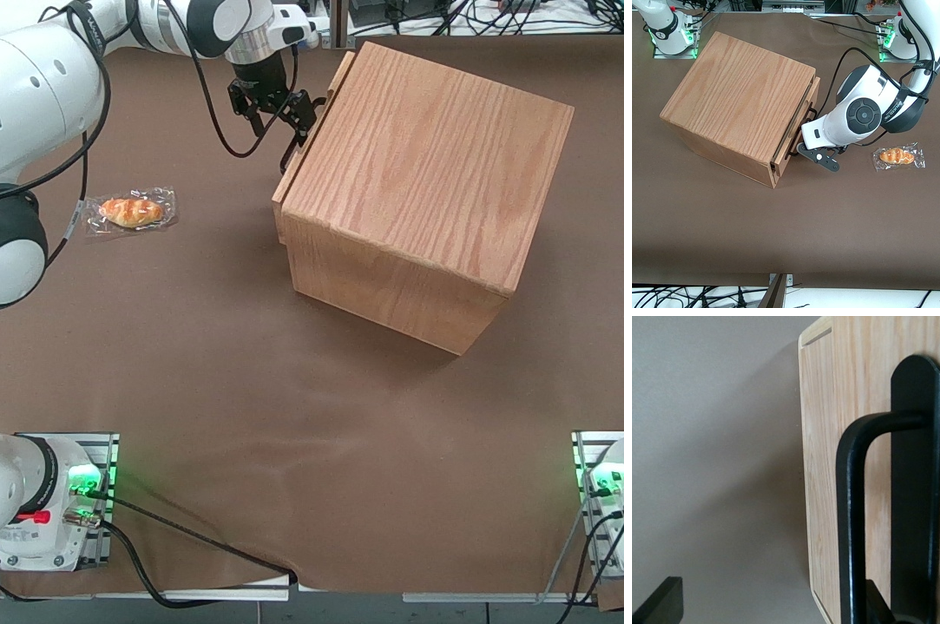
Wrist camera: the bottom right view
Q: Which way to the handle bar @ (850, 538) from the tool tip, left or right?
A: Right.
